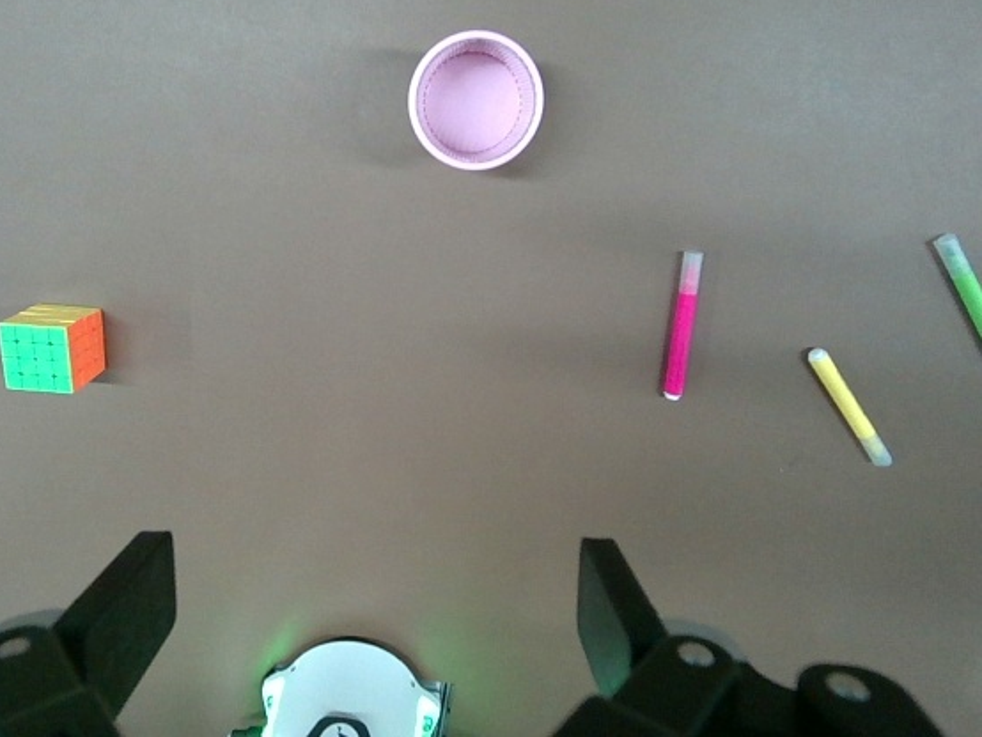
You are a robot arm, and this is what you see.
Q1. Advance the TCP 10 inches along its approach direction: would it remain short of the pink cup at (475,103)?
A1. yes

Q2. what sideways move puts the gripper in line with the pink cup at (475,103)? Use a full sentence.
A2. The left/right displacement of the pink cup at (475,103) relative to the tool tip is 2.1 inches right.

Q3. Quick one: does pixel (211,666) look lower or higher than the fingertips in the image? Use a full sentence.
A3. Pixel (211,666) is lower in the image.

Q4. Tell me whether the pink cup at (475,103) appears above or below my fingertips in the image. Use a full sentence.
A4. In the image, the pink cup at (475,103) is above the fingertips.

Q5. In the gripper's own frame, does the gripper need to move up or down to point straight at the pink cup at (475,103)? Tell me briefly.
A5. Move the gripper up.

